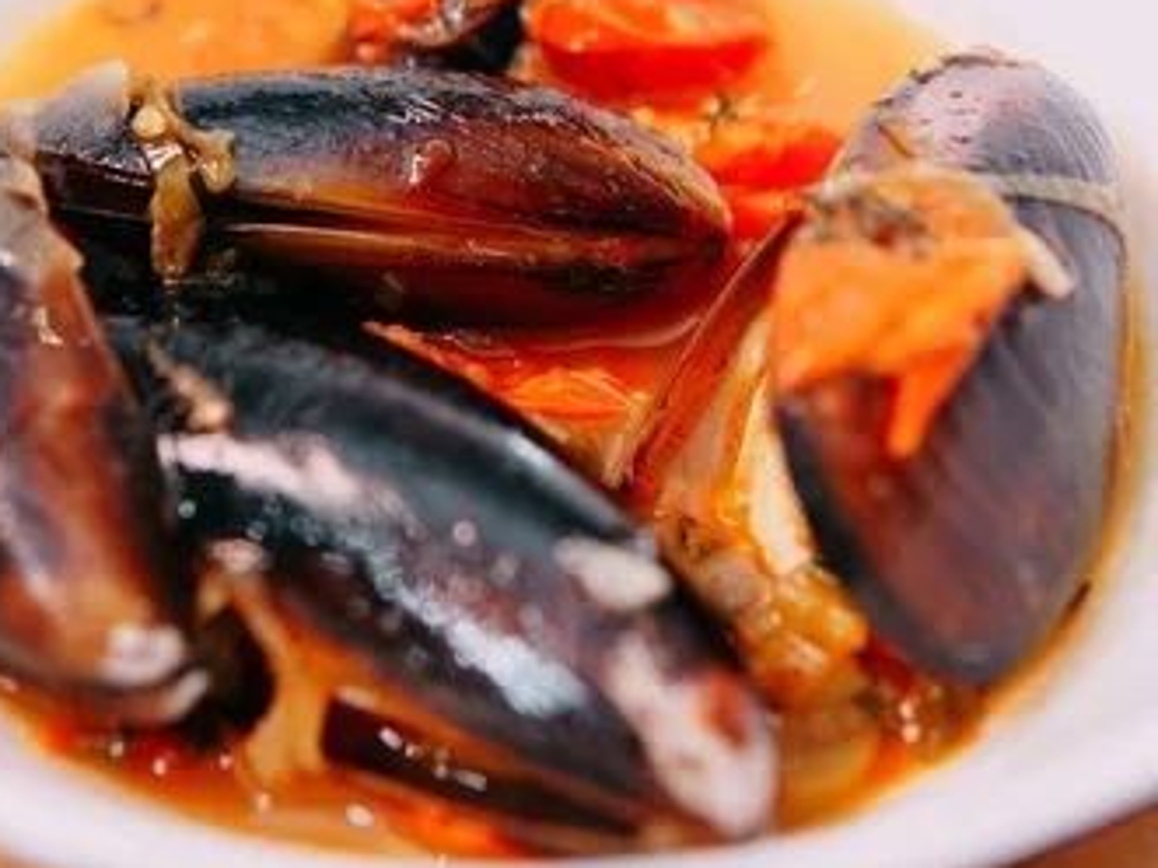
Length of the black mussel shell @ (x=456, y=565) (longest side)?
2.6 inches.
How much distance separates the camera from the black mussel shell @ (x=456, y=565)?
10.0 inches.
